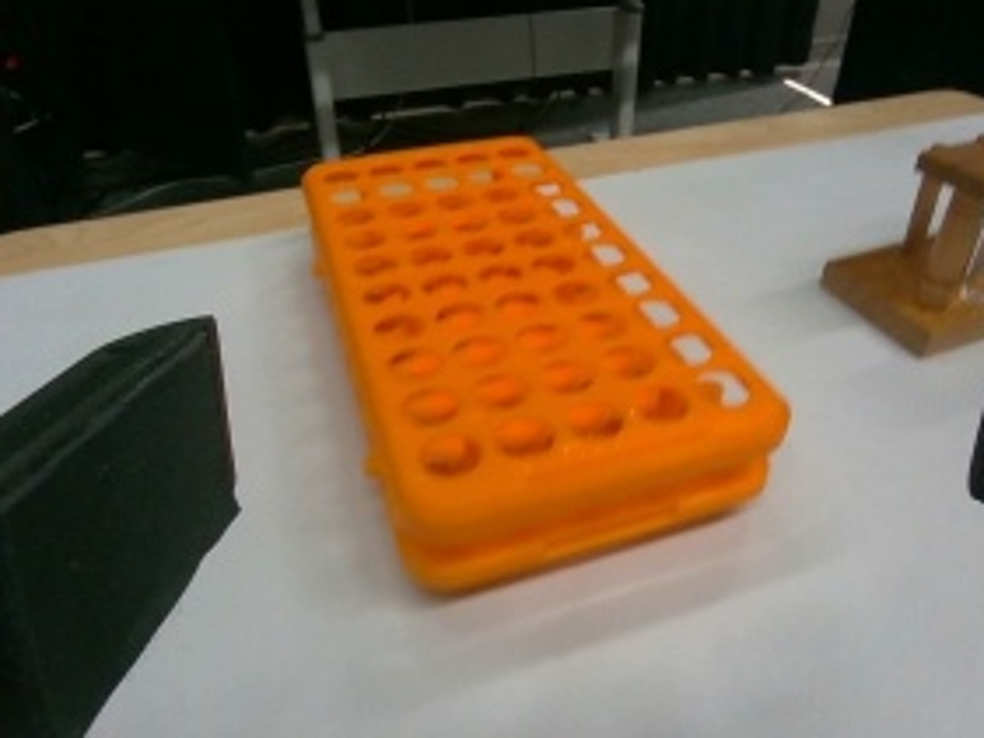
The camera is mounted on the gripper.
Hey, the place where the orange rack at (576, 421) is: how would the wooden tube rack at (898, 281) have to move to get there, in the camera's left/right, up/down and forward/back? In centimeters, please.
Left: 16.2 centimeters, then down: 4.9 centimeters, then back: 12.5 centimeters.
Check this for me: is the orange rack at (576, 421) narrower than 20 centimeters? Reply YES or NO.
YES.
